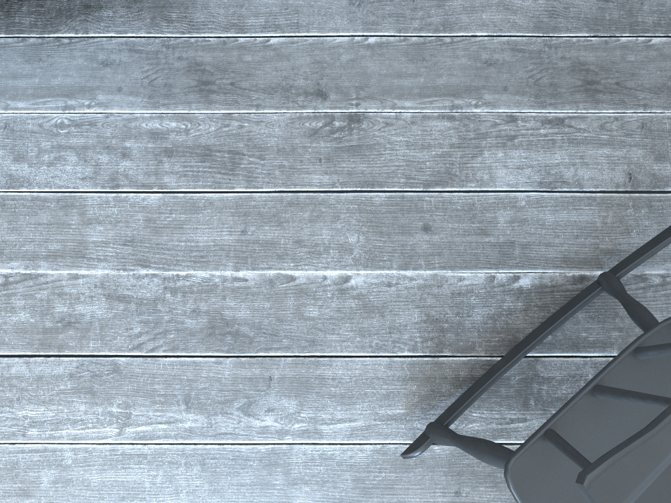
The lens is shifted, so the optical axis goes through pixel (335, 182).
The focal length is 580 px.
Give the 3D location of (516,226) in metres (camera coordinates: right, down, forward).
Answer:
(0.38, 0.09, 1.23)

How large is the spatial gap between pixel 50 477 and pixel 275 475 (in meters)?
0.45

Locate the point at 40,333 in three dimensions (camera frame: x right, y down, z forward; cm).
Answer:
(-61, 31, 120)

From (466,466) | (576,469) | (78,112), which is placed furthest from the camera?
(78,112)

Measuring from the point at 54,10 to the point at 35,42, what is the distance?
0.08m

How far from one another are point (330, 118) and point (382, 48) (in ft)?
0.64

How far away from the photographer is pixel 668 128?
4.11ft

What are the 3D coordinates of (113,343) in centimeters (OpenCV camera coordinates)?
(-46, 33, 120)

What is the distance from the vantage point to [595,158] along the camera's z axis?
49.0 inches

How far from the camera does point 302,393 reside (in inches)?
46.7

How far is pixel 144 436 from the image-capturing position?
1178 millimetres

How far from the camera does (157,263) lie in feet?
4.00

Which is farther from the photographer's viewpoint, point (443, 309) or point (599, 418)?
point (443, 309)

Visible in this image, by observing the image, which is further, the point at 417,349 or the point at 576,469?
the point at 417,349

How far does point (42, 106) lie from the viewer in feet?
4.13

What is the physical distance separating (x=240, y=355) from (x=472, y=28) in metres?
0.87

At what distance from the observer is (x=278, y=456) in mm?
1174

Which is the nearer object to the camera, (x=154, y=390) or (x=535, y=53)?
(x=154, y=390)

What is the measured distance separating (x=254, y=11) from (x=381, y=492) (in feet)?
3.45

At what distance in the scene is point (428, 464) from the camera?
1171mm

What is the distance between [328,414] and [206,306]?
34 cm

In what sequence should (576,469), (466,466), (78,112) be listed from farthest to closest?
1. (78,112)
2. (466,466)
3. (576,469)

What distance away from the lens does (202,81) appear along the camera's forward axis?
126 centimetres
